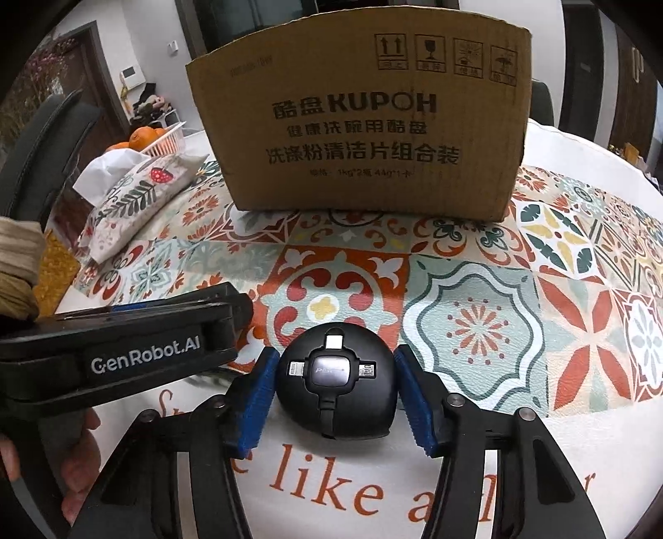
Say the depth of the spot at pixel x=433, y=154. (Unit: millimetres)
Approximately 136 mm.

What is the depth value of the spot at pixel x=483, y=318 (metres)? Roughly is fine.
Somewhere near 0.13 m.

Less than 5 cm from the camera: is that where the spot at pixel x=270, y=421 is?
no

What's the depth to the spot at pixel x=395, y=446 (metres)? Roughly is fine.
About 0.10 m.

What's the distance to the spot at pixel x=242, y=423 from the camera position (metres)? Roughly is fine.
I'd estimate 0.07 m.

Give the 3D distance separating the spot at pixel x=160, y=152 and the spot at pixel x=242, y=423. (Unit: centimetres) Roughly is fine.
I'd say 54 cm.

